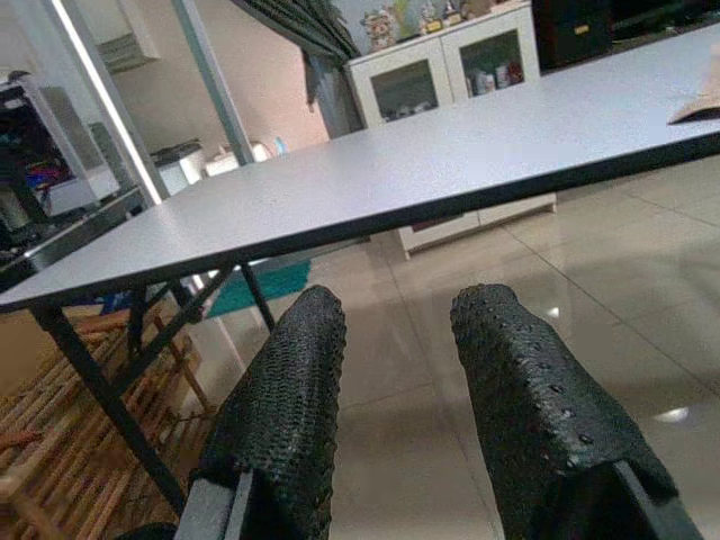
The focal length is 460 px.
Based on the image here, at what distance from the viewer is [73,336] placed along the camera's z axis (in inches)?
28.37

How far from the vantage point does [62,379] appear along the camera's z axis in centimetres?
89.7

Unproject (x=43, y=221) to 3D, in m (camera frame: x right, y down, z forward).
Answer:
(-0.798, -0.113, 1.115)

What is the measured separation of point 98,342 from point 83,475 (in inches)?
10.91

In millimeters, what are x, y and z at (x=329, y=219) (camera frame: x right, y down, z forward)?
(-43, -55, 528)

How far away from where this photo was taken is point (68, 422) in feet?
2.551

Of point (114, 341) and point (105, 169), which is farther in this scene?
point (105, 169)

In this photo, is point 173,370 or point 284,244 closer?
point 284,244

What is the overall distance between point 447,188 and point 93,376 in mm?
628

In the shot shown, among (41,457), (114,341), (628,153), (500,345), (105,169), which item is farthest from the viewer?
(105,169)

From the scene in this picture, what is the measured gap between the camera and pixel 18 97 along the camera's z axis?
3.920 ft

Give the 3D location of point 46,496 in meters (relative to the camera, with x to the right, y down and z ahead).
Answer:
(-0.522, 0.374, 0.737)

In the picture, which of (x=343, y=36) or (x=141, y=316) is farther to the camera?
(x=343, y=36)

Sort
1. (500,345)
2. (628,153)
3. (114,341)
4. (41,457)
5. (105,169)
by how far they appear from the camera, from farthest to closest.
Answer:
(105,169)
(114,341)
(41,457)
(628,153)
(500,345)

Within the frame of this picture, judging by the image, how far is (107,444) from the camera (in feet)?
2.885

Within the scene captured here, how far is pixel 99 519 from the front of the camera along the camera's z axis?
76.1 cm

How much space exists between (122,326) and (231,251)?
0.599 meters

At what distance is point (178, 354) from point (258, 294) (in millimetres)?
241

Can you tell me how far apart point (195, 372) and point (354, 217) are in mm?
1192

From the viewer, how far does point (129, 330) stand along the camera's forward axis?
0.806m

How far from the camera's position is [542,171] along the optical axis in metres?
0.453

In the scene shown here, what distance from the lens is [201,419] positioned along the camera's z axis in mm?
1182

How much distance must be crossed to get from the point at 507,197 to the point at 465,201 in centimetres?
4.3
